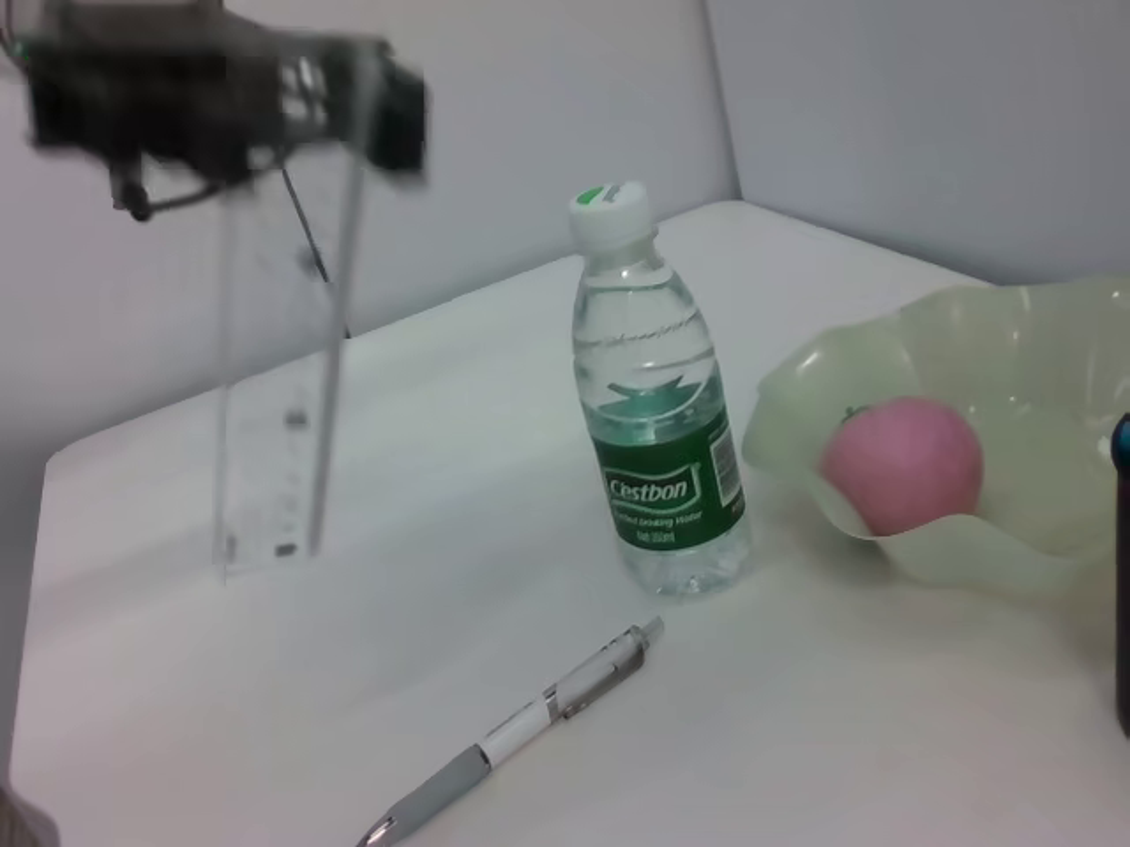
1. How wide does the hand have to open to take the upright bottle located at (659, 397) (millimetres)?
Probably around 59 millimetres.
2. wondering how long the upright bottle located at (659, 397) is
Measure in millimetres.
It measures roughly 178 millimetres.
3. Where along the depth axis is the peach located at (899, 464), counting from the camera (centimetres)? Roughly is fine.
About 43 centimetres from the camera.
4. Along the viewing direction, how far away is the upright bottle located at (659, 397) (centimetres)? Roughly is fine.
It's 42 centimetres away.
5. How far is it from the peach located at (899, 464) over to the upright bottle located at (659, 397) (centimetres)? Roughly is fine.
The distance is about 10 centimetres.
